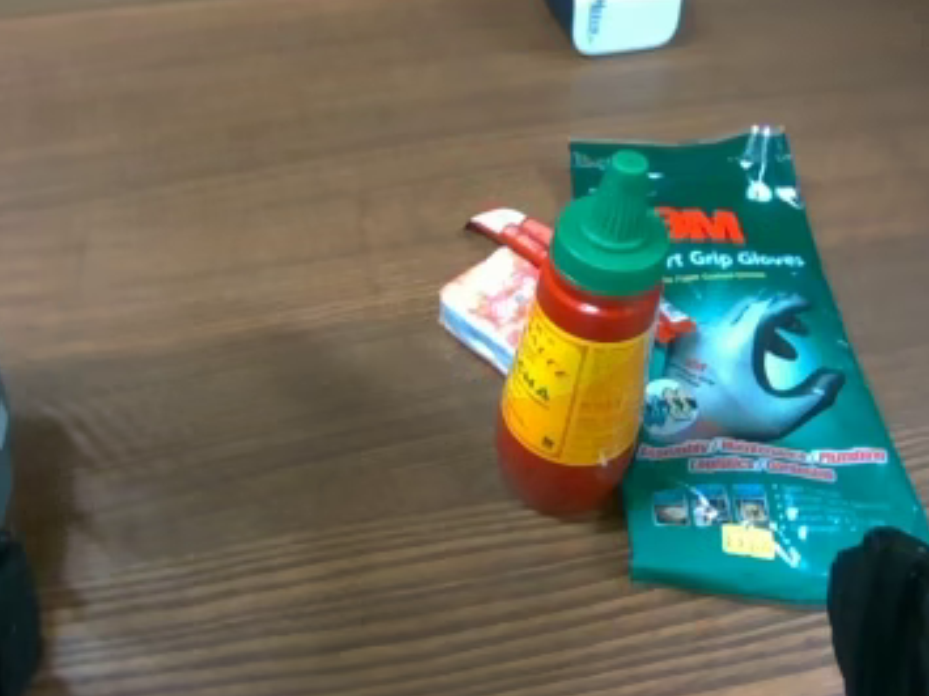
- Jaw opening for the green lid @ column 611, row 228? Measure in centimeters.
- 3.6 cm
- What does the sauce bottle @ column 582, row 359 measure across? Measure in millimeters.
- 43 mm
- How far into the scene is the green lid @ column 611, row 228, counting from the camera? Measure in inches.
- 11.3 in
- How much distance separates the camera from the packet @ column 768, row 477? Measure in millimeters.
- 380 mm
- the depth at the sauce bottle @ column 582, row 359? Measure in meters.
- 0.313 m
